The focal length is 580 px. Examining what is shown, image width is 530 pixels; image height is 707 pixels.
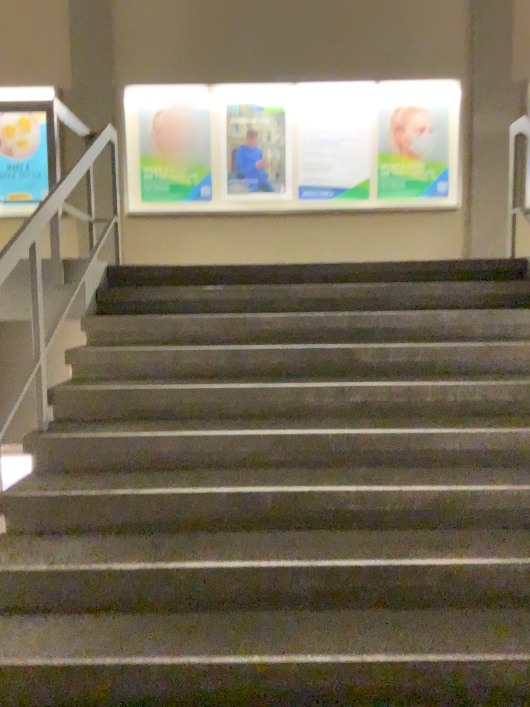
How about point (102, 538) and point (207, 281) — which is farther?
point (207, 281)

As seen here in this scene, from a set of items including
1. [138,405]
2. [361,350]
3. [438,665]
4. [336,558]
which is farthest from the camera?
[361,350]

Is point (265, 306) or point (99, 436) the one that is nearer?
point (99, 436)

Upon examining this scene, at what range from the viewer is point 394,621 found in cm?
197

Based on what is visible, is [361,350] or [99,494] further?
[361,350]

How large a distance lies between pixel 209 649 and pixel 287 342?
1796 mm

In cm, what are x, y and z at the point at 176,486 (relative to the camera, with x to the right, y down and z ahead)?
(-35, 56, 233)

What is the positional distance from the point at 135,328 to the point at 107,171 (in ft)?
3.79

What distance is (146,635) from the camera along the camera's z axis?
74.1 inches

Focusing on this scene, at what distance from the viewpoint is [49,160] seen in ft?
10.9

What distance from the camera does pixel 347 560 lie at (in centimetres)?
206

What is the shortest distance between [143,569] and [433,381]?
1538mm

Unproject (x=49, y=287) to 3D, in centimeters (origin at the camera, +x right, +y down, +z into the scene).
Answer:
(-120, -33, 326)

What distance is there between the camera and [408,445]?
2.49m

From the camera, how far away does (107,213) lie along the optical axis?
3.76 metres

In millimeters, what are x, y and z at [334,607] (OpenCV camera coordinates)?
(243, 906, 2021)

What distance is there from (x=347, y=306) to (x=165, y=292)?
114 cm

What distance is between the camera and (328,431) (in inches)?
97.9

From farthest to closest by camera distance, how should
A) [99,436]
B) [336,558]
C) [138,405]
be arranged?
[138,405], [99,436], [336,558]

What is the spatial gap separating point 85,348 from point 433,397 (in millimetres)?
1887

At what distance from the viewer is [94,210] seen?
361cm

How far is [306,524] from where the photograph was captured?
2240 millimetres

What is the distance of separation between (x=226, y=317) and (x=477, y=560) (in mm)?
2005
